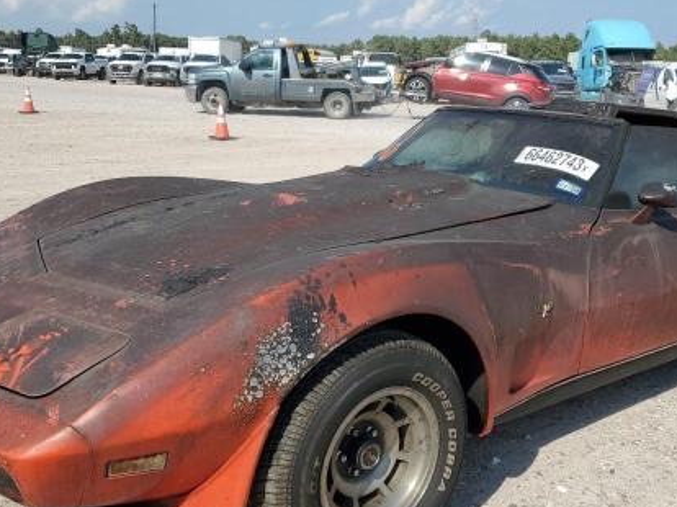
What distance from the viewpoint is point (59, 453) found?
1951 mm

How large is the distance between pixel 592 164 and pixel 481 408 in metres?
1.29

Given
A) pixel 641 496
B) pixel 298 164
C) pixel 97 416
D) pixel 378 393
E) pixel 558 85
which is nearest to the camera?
pixel 97 416

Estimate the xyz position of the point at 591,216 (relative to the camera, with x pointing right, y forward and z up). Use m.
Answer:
(1.00, 3.22, 0.14)

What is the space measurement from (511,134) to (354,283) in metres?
1.66

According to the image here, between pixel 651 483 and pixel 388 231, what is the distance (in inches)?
56.6

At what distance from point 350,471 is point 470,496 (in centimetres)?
70

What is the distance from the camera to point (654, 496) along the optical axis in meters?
3.03

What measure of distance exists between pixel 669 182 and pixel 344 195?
156cm

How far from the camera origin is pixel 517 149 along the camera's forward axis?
3602 millimetres

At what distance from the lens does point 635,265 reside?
3234mm

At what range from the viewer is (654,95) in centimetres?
2354

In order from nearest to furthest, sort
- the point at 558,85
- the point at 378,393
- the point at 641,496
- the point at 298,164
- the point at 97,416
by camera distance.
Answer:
the point at 97,416
the point at 378,393
the point at 641,496
the point at 298,164
the point at 558,85

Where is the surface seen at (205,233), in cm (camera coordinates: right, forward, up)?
(-46, 285, 7)

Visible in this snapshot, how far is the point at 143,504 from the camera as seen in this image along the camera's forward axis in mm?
2243

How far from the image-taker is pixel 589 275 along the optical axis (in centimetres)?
305

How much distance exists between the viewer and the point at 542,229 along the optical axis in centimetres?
301

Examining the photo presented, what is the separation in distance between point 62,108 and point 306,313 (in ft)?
65.2

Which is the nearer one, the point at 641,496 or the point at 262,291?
the point at 262,291

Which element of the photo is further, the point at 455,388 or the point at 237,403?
the point at 455,388

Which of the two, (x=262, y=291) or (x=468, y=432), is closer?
(x=262, y=291)

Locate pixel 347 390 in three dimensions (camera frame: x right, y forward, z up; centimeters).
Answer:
(2, 227, -38)

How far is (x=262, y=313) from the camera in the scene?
86.3 inches
